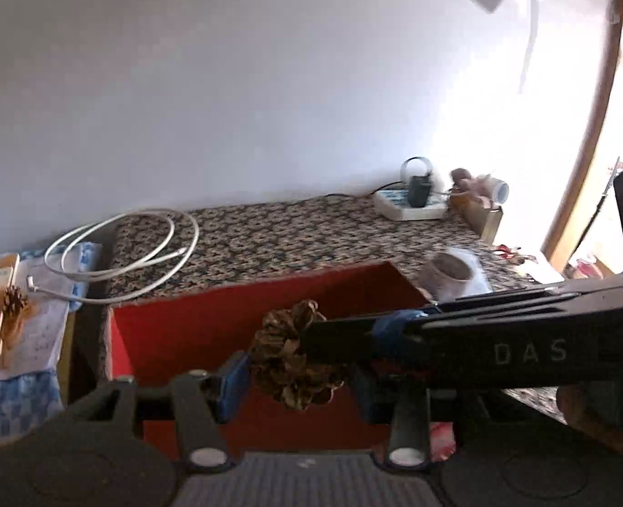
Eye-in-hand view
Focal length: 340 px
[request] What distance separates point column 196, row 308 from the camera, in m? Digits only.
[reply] 0.287
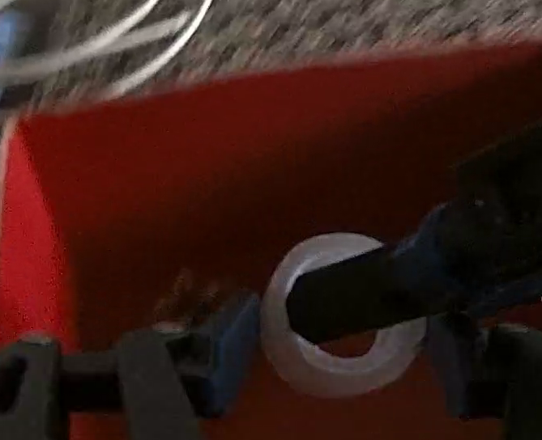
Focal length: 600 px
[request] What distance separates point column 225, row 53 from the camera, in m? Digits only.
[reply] 0.471
